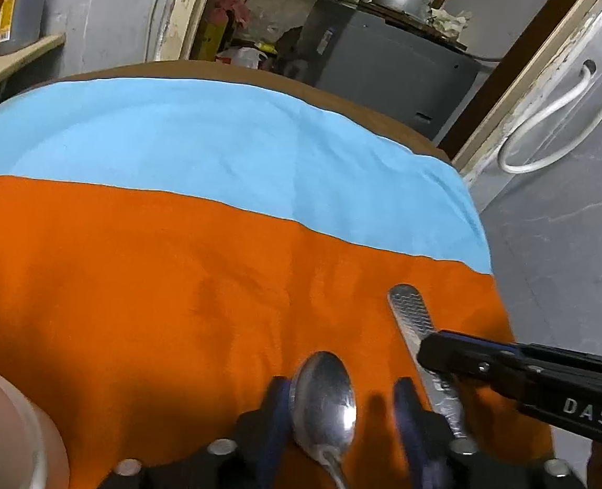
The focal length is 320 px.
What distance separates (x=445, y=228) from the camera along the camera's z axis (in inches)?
9.83

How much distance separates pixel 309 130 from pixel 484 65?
1014mm

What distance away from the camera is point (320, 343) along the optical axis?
0.461 ft

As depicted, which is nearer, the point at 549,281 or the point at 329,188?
the point at 329,188

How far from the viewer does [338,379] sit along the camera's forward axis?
0.361 feet

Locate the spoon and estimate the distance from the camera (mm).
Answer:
[327, 410], 101 mm

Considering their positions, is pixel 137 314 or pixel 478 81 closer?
pixel 137 314

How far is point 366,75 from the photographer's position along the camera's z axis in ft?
2.873

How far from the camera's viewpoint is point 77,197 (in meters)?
0.139

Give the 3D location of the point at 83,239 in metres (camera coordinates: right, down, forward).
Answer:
(-0.103, -0.008, 0.127)

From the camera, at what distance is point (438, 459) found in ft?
0.193

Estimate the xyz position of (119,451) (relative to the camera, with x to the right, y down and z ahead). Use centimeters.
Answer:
(-6.7, 6.7, 8.3)

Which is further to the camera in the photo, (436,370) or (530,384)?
(436,370)

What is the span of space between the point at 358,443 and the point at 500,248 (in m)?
0.787

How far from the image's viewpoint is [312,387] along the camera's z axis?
0.106 metres

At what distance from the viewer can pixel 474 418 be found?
140 mm

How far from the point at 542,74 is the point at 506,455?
77.1 centimetres

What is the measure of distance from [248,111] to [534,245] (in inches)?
27.93
